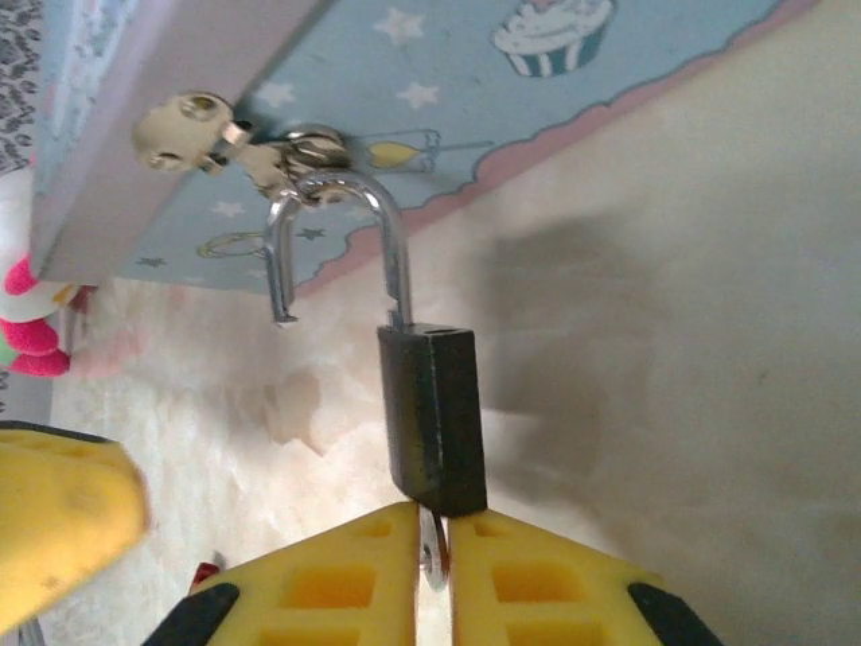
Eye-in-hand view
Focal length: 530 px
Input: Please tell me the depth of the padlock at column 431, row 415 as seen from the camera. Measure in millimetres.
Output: about 85 millimeters
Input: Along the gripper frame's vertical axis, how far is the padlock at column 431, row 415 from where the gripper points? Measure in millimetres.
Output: up by 23 millimeters
